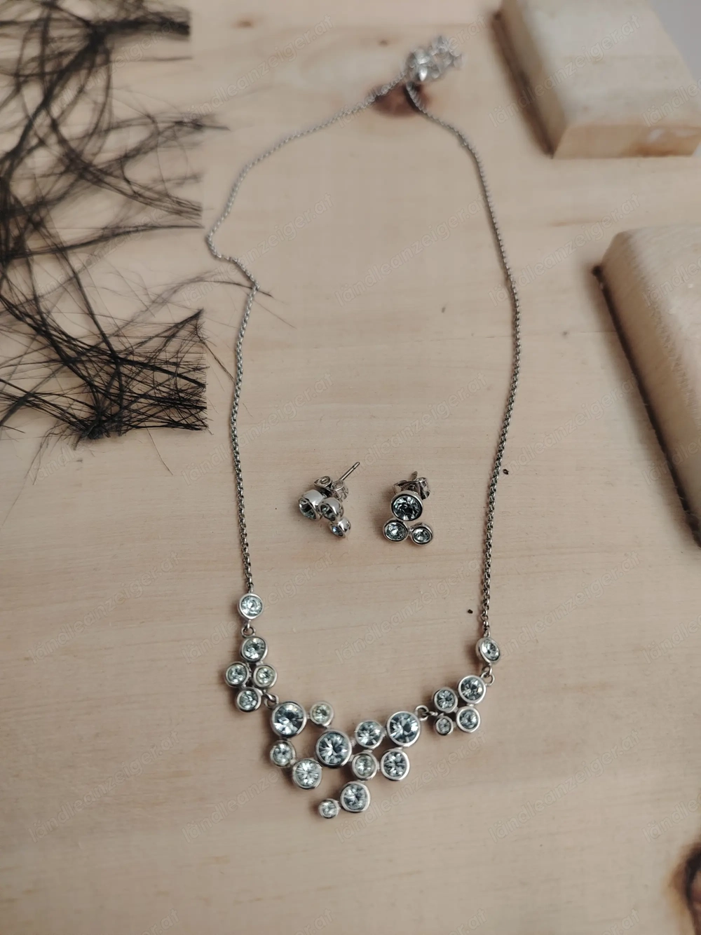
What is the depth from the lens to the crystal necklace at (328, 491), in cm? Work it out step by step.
Edge pixels: (338, 112), (367, 806)
Actual size parallel to the image plane ≈ 16.9 cm
Apparent size = √((367 − 338)² + (806 − 112)²) = 695 px
Focal length ≈ 650 px
Depth = focal length × actual size ÷ apparent size = 650 × 16.9 ÷ 695 = 15.8 cm
